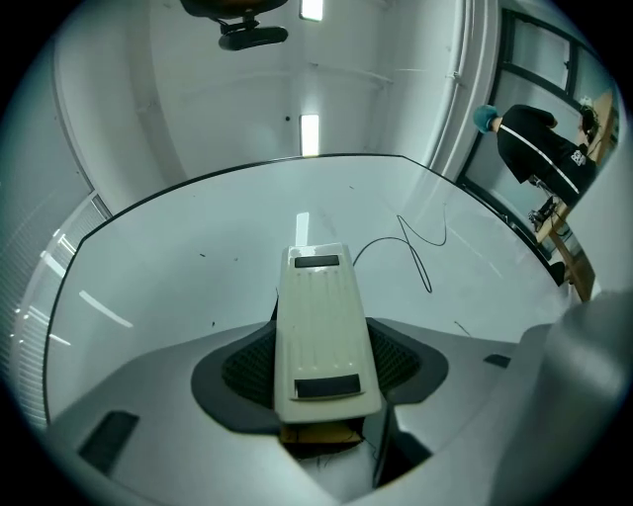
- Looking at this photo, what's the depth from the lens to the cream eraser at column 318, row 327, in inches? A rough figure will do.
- 3 inches
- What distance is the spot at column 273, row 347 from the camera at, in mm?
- 71 millimetres
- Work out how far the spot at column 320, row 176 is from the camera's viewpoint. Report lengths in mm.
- 296 millimetres
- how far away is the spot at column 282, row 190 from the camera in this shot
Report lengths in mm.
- 244 millimetres
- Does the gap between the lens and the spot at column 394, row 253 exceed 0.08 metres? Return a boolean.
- True
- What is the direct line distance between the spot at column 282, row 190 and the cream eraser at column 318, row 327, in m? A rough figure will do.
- 0.23 metres
